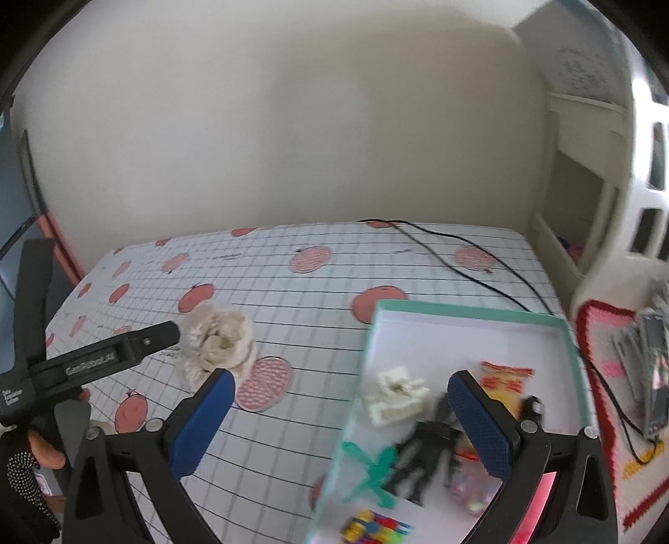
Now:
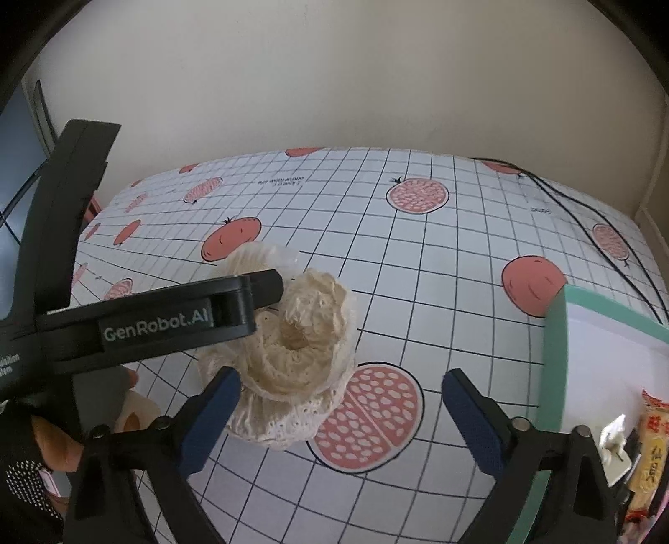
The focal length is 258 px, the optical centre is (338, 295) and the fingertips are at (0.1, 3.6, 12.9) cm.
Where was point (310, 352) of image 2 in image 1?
[230, 348]
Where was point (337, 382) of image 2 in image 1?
[242, 364]
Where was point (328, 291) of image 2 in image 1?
[238, 319]
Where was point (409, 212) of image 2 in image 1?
[301, 272]
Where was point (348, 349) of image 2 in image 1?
[245, 345]
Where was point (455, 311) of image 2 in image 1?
[316, 327]
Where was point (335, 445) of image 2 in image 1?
[246, 398]
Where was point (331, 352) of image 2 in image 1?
[235, 346]
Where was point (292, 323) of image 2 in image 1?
[223, 336]
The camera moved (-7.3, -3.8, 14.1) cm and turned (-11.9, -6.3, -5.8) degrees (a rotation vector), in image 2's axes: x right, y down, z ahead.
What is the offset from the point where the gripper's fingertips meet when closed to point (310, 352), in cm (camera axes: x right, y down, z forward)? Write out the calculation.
In image 1: (230, 348)
Lens distortion: small
Corrected for the turn = (230, 348) rotated by (11.9, 6.3, 5.8) degrees = (262, 284)
Disparity in y = 284 - 352 = -68 px
Pixels from centre = 284 - 295 = -11 px
Depth = (focal length * move down - pixels from centre * move ahead) / disparity = (258 * (-3.8) - (-11) * 14.1) / (-68) = (-980.4 - (-155.1)) / (-68) = -825.3 / (-68) = 12.1 cm
Right of the camera = (x - centre x) * depth / focal length = (310 - 338) * 12.1 / 258 = -1.3 cm
Down from the camera = (y - centre y) * depth / focal length = (352 - 295) * 12.1 / 258 = 2.7 cm
Offset = (right, down, depth) - fingertips = (-1.3, 2.7, 12.1) - (0.1, 3.6, 12.9) = (-1.4, -0.9, -0.8) cm
Is that point where the fingertips would close? maybe
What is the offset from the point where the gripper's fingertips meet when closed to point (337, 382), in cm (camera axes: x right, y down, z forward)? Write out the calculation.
In image 1: (242, 364)
Lens distortion: small
Corrected for the turn = (242, 364) rotated by (11.9, 6.3, 5.8) degrees = (272, 300)
Disparity in y = 300 - 382 = -82 px
Pixels from centre = 300 - 295 = 5 px
Depth = (focal length * move down - pixels from centre * move ahead) / disparity = (258 * (-3.8) - 5 * 14.1) / (-82) = (-980.4 - 70.5) / (-82) = -1050.9 / (-82) = 12.8 cm
Right of the camera: about -0.1 cm
Down from the camera: about 4.5 cm
Offset = (right, down, depth) - fingertips = (-0.1, 4.5, 12.8) - (0.1, 3.6, 12.9) = (-0.2, 0.9, -0.1) cm
Is that point where the fingertips would close? yes
